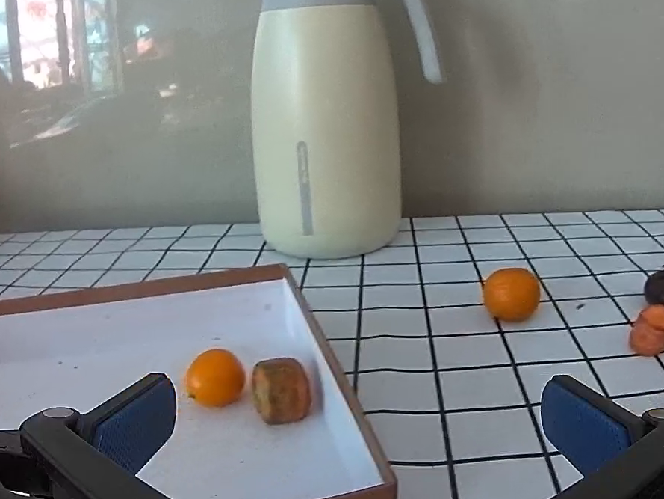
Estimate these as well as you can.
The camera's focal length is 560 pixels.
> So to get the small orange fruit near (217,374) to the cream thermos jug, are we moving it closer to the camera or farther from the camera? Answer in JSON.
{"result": "farther"}
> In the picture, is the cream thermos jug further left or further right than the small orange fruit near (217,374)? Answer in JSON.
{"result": "right"}
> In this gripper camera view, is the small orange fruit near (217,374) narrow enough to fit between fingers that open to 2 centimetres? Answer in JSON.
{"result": false}
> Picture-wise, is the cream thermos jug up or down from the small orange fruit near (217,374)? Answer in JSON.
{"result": "up"}
